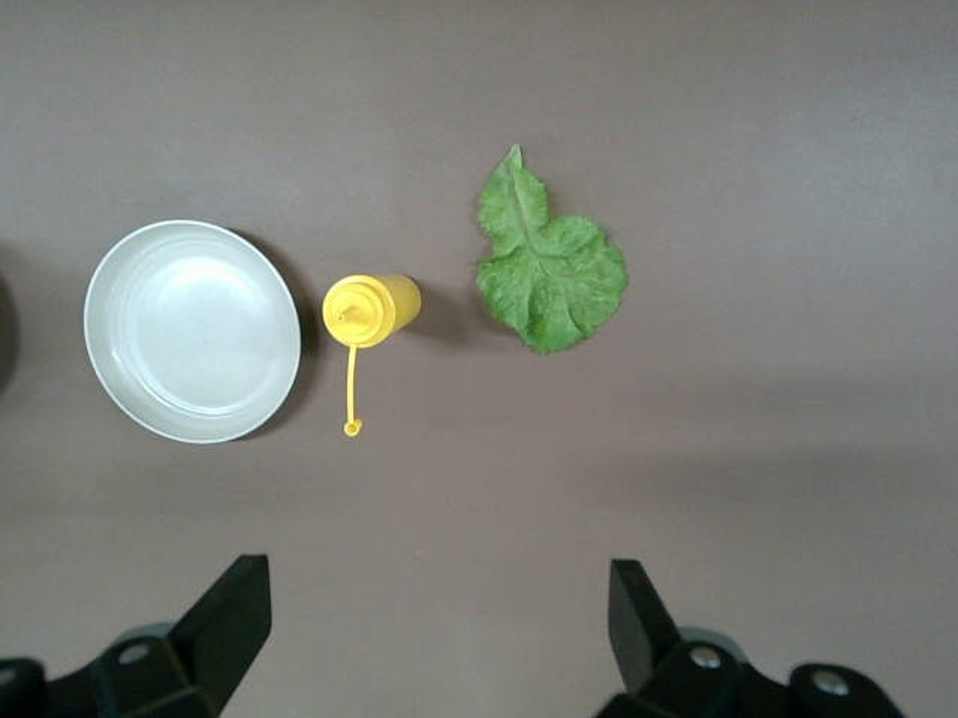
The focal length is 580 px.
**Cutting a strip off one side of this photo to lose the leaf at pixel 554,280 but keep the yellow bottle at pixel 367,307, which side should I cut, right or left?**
right

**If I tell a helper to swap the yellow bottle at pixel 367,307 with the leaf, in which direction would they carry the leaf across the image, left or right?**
left

